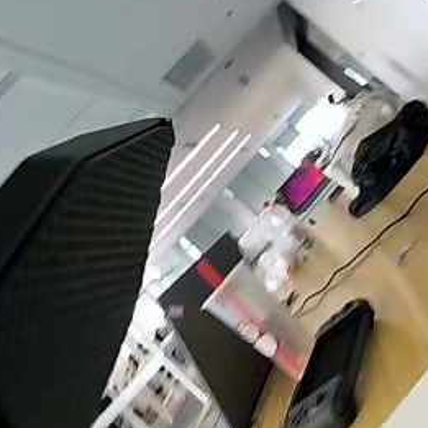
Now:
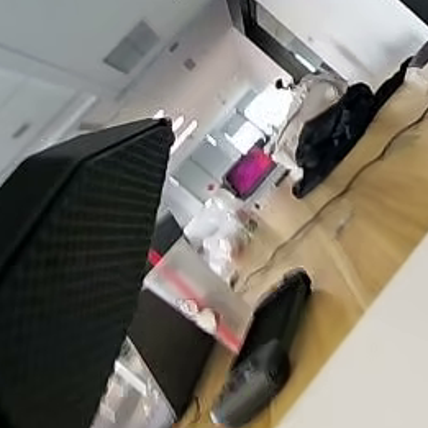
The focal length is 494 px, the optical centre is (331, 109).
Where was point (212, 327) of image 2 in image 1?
[272, 351]
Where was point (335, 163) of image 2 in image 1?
[393, 183]
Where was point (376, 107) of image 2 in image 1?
out of view
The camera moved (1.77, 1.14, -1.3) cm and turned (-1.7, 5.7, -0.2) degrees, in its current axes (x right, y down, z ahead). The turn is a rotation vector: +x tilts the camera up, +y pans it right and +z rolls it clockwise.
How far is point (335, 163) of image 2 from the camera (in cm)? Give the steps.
Same point in image 1: (393, 183)
Lens distortion: small
Corrected for the turn = (393, 183) rotated by (1.7, -5.7, 0.2) degrees = (343, 168)
Shift in x = 343 - 335 = 8 px, too small to triangulate
Depth by eye ≈ 121.4 cm
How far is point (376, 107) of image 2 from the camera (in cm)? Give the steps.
Same point in image 1: out of view, so can't triangulate
Depth by eye ≈ 126.7 cm
